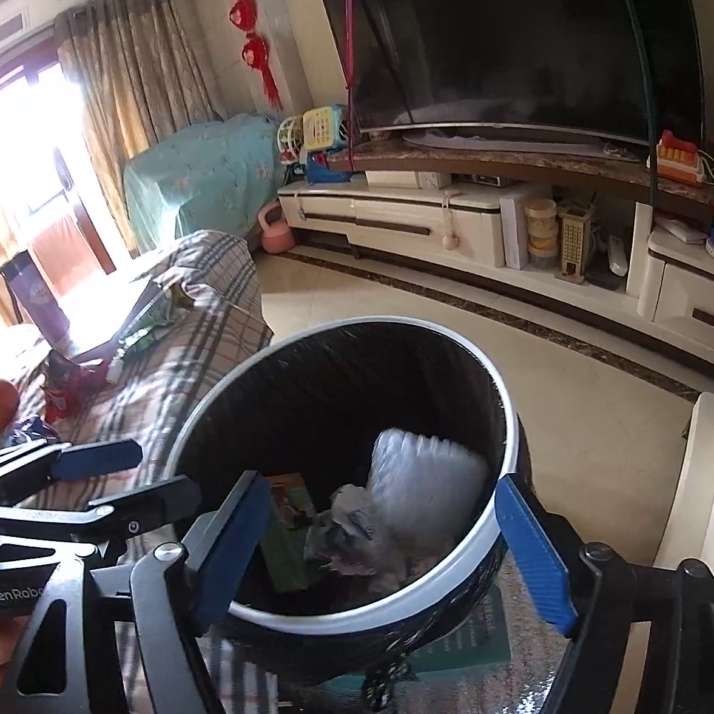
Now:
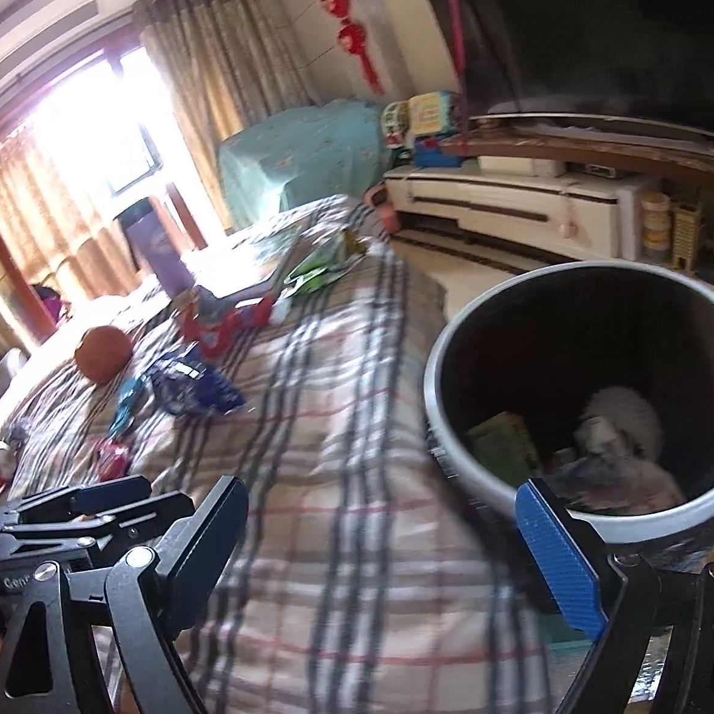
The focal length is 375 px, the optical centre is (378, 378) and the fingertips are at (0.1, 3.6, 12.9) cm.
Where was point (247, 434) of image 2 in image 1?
[77, 493]
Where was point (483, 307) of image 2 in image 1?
[245, 375]
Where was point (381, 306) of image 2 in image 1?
[182, 368]
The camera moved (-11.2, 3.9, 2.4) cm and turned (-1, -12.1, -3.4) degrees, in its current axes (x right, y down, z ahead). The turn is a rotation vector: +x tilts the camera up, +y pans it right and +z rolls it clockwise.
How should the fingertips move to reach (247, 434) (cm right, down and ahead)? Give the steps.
In image 1: (77, 493)
Lens distortion: too large to triangulate
Estimated depth ≈ 25.9 cm
Right of the camera ≈ -9.6 cm
Down from the camera ≈ 4.1 cm
From the fingertips = (right, down, depth) - fingertips = (-9.6, 4.1, 25.9) - (0.1, 3.6, 12.9) = (-9.7, 0.5, 13.0) cm
Between the fingers? no
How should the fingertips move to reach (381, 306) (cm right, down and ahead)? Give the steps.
In image 1: (182, 368)
Lens distortion: too large to triangulate
Estimated depth ≈ 31.9 cm
Right of the camera = (x - centre x) · depth / focal length = (381 - 378) · 31.9 / 375 = 0.3 cm
Down from the camera = (y - centre y) · depth / focal length = (306 - 378) · 31.9 / 375 = -6.1 cm
From the fingertips = (right, down, depth) - fingertips = (0.3, -6.1, 31.9) - (0.1, 3.6, 12.9) = (0.2, -9.7, 19.0) cm
Between the fingers? no
